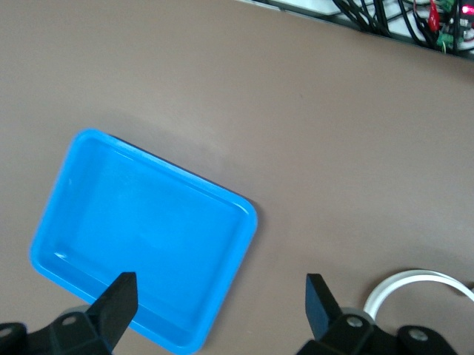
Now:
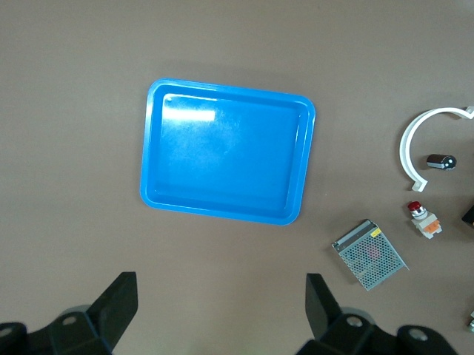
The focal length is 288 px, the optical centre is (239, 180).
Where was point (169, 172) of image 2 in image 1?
[75, 236]
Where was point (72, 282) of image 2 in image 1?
out of view
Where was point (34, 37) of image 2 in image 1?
out of view
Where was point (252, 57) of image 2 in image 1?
[205, 133]
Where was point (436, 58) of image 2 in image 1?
[444, 203]
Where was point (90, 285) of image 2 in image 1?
out of view
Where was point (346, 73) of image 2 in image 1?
[316, 186]
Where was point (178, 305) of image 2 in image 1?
out of view
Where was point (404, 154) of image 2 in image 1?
hidden
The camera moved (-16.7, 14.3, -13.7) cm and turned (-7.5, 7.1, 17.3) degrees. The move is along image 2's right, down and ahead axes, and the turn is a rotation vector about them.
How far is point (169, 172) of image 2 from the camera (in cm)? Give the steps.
In image 1: (75, 236)
Lens distortion: small
Without the rotation = (75, 236) rotated by (7.5, -7.1, -17.3) degrees = (51, 255)
Disparity in x = 51 − 169 = -118 px
Pixels from centre = 51 − 239 = -188 px
Depth = (focal length × move right − pixels from centre × move ahead) ÷ disparity = (288 × (-16.7) − (-188) × (-13.7)) ÷ (-118) = (-4809.6 − 2575.6) ÷ (-118) = -7385.2 ÷ (-118) = 62.6 cm
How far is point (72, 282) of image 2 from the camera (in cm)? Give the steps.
In image 1: out of view, so can't triangulate
Depth ≈ 65.9 cm
